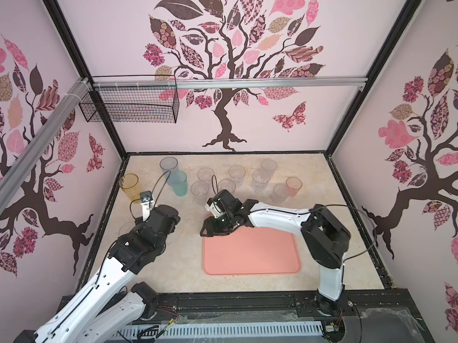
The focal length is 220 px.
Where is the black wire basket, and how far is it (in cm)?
(160, 104), 81.5 cm
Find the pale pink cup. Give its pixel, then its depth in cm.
(281, 190), 98.8 cm
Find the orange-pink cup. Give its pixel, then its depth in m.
(294, 184), 1.006 m
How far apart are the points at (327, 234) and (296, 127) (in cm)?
76.5
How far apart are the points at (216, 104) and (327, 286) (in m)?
0.85
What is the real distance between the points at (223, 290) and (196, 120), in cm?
78.8
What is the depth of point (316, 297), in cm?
68.3
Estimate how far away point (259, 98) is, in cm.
103.2
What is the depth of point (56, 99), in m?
0.76
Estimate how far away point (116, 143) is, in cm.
116.5
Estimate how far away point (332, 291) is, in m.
0.61
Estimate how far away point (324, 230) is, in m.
0.54
